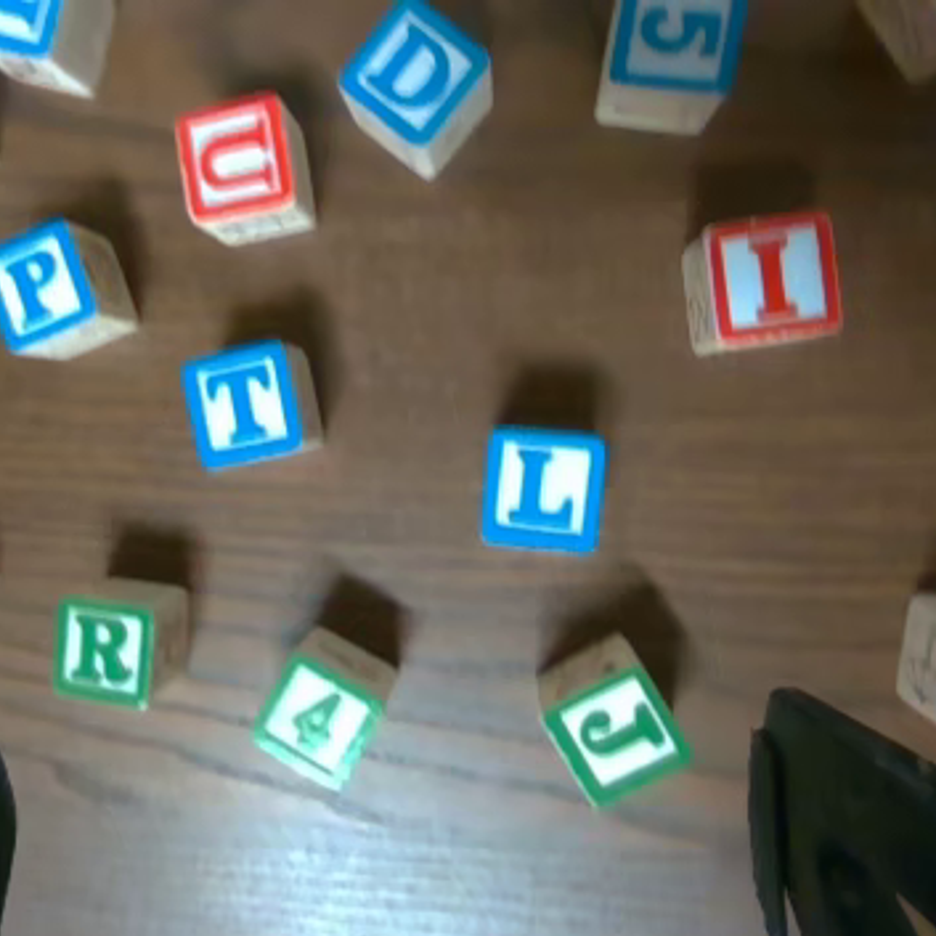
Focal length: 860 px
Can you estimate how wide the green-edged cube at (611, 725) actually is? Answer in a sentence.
The green-edged cube at (611, 725) is roughly 3.0 cm across.
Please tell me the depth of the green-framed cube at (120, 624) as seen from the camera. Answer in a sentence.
The distance from the camera to the green-framed cube at (120, 624) is 24.8 cm.
